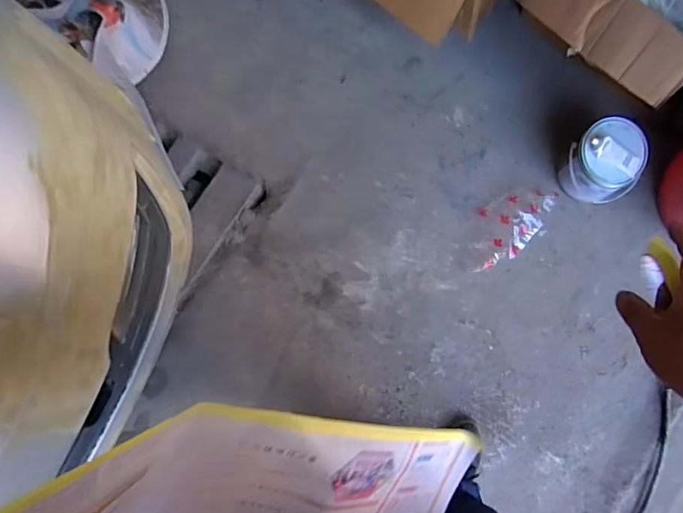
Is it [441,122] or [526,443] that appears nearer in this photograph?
[526,443]

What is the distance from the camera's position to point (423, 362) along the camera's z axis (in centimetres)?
116.0

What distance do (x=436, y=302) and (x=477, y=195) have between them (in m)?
0.303

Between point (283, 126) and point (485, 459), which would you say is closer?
point (485, 459)

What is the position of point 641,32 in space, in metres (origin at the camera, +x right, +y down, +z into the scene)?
(0.588, -0.436, 0.908)

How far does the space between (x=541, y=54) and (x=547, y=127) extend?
0.172 meters

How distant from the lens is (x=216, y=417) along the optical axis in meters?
0.382

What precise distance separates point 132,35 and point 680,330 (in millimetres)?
1280

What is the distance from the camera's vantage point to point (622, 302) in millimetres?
373

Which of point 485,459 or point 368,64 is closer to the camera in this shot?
point 485,459

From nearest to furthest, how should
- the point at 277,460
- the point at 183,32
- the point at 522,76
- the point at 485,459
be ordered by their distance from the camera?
the point at 277,460 → the point at 485,459 → the point at 522,76 → the point at 183,32

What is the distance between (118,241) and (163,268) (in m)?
0.207

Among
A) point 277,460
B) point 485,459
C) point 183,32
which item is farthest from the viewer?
point 183,32

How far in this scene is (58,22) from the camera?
111.2 centimetres

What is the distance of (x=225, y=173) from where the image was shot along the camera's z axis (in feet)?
4.369

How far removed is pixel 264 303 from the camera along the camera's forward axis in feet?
4.084

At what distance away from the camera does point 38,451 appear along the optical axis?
63.8 centimetres

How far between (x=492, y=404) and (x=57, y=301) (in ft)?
3.077

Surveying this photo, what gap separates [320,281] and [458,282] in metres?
0.350

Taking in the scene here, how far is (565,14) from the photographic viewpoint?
985 mm

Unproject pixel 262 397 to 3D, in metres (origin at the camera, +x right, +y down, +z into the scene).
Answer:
(-0.186, 0.348, 1.178)

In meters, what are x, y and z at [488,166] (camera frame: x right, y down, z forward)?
(0.396, -0.235, 1.257)

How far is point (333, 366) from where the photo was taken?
119.2 centimetres
